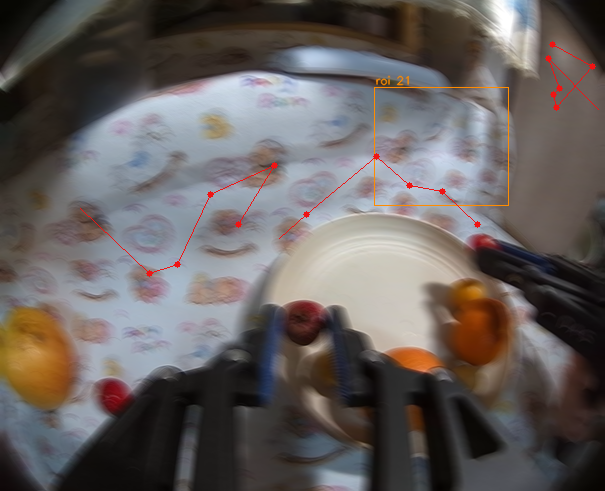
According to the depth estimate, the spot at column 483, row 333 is 10.5 centimetres from the camera.
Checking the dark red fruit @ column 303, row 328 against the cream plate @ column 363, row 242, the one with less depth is the dark red fruit.
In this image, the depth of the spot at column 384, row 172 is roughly 20.2 centimetres.
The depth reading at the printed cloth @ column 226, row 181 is 14.4 centimetres.
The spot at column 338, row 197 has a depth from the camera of 19.9 centimetres.
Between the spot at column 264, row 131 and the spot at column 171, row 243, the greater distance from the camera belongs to the spot at column 171, row 243.
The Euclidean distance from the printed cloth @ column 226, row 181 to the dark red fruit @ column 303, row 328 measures 10.4 centimetres.
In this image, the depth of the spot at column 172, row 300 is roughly 16.4 centimetres.
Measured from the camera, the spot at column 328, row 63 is 11.0 centimetres away.
